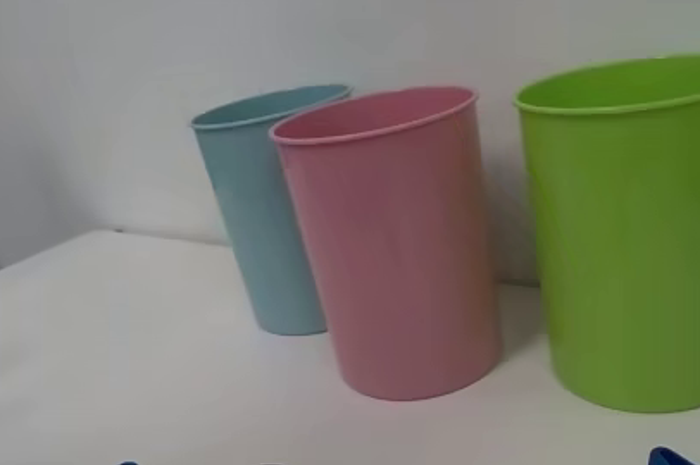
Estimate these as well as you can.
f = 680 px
The pink bin at x=393, y=216 lies at a distance from the green bin at x=647, y=207 of about 170 millimeters.
Based on the photo, the length of the pink bin at x=393, y=216 is estimated at 266 millimeters.
Checking the green bin at x=647, y=207 against the pink bin at x=393, y=216, the one with less depth is the green bin.
The span of the pink bin at x=393, y=216 from edge to edge is 141 millimeters.
